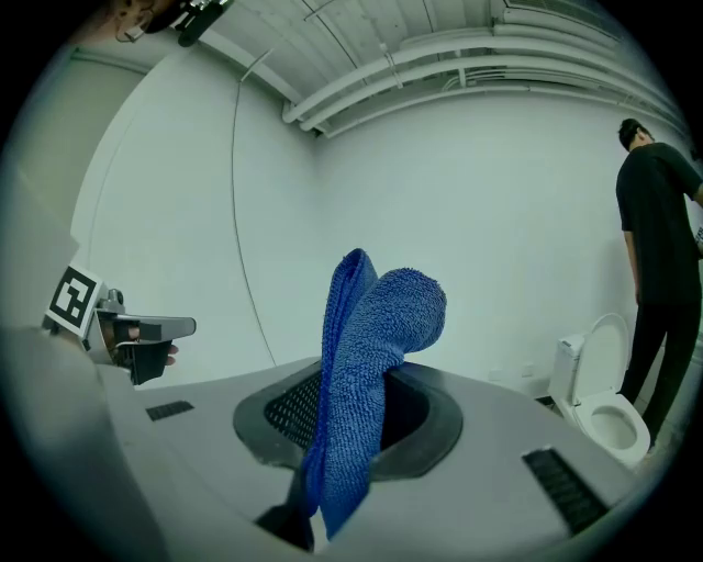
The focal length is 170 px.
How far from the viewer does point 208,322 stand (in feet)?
2.046

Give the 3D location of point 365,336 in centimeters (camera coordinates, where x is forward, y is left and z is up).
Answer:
(8.1, -0.7, -2.9)

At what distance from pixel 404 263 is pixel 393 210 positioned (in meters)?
0.423

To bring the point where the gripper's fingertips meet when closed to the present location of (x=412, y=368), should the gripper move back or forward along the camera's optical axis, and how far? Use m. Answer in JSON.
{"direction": "back", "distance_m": 0.026}

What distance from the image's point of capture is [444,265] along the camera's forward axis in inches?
40.87

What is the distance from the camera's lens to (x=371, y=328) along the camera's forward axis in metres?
0.084

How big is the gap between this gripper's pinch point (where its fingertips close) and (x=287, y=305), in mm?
1060

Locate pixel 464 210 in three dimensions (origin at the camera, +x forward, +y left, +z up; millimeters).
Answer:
(954, -757, 464)

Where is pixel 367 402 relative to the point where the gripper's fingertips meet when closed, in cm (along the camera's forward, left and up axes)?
(-3.9, -1.4, -0.6)

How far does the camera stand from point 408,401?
2.52 inches

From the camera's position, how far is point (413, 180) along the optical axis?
1110 millimetres

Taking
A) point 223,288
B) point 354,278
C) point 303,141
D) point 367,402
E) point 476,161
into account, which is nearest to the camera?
point 367,402

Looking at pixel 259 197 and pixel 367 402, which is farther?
pixel 259 197

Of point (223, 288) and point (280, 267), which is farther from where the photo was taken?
point (280, 267)

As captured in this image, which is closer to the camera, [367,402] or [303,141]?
[367,402]

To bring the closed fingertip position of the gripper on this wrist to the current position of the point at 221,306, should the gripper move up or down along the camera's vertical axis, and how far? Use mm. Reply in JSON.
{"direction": "down", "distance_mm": 87}

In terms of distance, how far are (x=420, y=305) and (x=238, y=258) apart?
0.977 meters

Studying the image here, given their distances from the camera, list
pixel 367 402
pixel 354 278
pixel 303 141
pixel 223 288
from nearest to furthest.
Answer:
pixel 367 402, pixel 354 278, pixel 223 288, pixel 303 141

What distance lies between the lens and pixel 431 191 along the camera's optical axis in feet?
3.458

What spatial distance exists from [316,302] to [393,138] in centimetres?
155.4

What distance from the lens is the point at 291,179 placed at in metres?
1.204

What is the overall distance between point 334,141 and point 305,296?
161.0cm

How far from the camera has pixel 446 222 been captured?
1017 mm

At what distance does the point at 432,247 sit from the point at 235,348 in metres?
1.342

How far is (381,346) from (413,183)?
135.4 cm

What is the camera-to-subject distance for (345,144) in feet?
4.544

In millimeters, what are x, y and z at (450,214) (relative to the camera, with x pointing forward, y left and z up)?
(1001, -677, 439)
